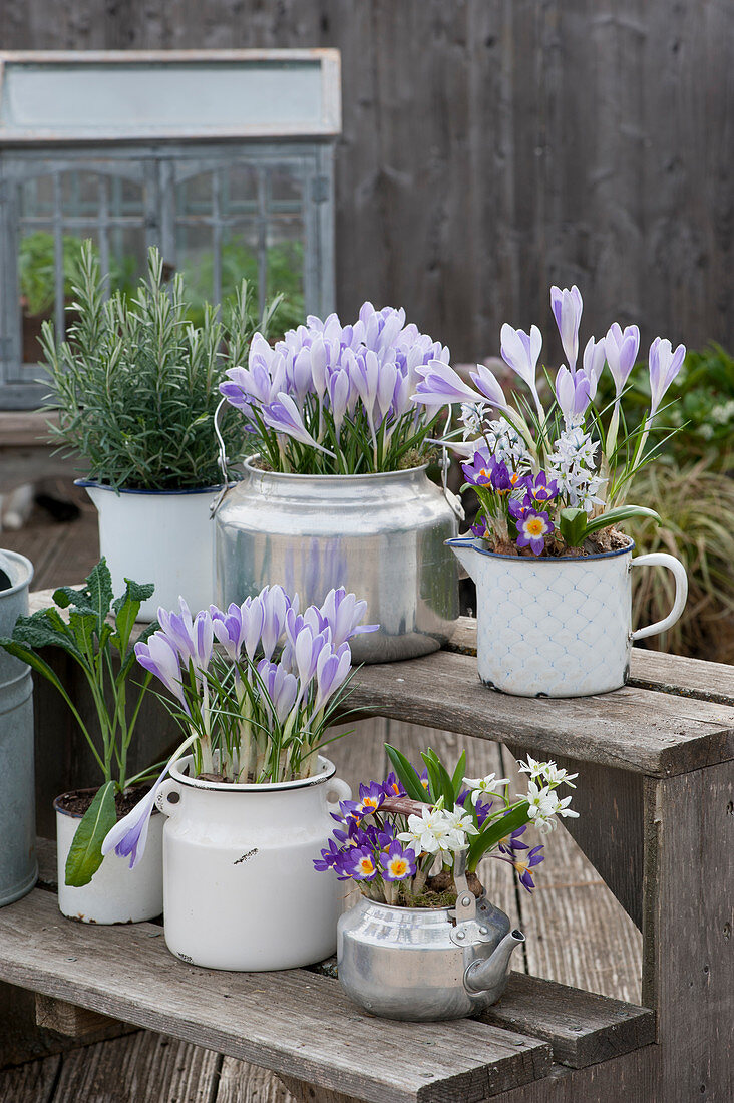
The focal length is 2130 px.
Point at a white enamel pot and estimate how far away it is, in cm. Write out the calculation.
Position in the image: (560, 618)
Endpoints: (478, 622), (681, 611)
Size in pixels = √((681 − 478)² + (622 − 611)²) = 203 px
Real size ≈ 13.9 cm
Depth = focal length × real size ÷ size in pixels = 2130 × 13.9 ÷ 203 = 145.8 cm
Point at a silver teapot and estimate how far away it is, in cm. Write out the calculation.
Position in the image: (425, 956)
Endpoints: (339, 964), (524, 940)
Size in pixels = √((524 − 339)² + (964 − 940)²) = 187 px
Real size ≈ 11.8 cm
Depth = focal length × real size ÷ size in pixels = 2130 × 11.8 ÷ 187 = 134.4 cm
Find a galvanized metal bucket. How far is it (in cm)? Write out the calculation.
Position in the image: (347, 550)
Endpoints: (219, 508), (457, 586)
Size in pixels = √((457 − 219)² + (586 − 508)²) = 250 px
Real size ≈ 18.1 cm
Depth = focal length × real size ÷ size in pixels = 2130 × 18.1 ÷ 250 = 154.2 cm
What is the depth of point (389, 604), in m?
1.538
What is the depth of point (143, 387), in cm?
165.0
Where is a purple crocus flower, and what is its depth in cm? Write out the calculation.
Position in the image: (138, 819)
Endpoints: (117, 855), (189, 736)
Size in pixels = √((189 − 117)² + (855 − 736)²) = 139 px
Real size ≈ 9.3 cm
Depth = focal length × real size ÷ size in pixels = 2130 × 9.3 ÷ 139 = 142.5 cm
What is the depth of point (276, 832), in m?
1.425
